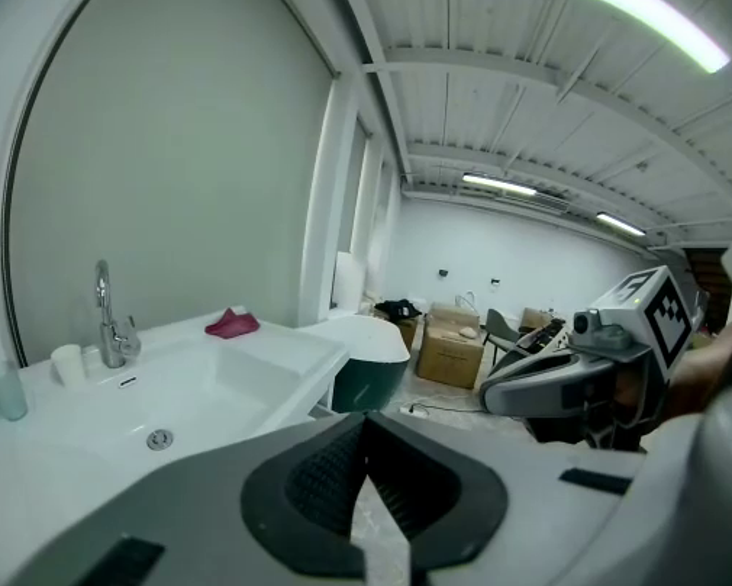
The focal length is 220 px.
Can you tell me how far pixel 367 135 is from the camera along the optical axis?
2.428m

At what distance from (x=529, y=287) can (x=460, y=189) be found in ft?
8.117

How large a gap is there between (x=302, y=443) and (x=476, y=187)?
195.94 inches

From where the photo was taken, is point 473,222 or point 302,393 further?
point 473,222

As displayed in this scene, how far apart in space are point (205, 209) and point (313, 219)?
2.934 ft

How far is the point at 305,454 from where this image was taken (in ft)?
0.201

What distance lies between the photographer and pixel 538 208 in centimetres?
354.0

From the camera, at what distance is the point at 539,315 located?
3539mm

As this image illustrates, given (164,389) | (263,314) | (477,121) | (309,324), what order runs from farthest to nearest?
(477,121) > (309,324) > (263,314) > (164,389)

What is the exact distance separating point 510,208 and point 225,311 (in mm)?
4883

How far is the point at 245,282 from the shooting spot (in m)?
1.076

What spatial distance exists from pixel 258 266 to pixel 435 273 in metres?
3.771

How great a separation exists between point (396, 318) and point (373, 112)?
2.220 m

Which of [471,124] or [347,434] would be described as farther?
[471,124]

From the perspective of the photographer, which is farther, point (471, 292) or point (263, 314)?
point (471, 292)

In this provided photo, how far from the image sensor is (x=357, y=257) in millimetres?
2638

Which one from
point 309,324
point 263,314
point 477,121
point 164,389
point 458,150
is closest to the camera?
point 164,389

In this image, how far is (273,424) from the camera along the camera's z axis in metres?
0.327

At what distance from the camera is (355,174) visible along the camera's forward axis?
2.384m

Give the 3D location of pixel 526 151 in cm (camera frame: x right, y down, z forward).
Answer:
(226.6, -201.4, 239.5)

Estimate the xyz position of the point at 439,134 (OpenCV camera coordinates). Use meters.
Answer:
(1.046, -2.254, 2.649)

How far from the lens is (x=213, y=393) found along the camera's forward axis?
529 mm

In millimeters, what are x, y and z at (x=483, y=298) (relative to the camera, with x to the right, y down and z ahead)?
(2400, 92, 4179)
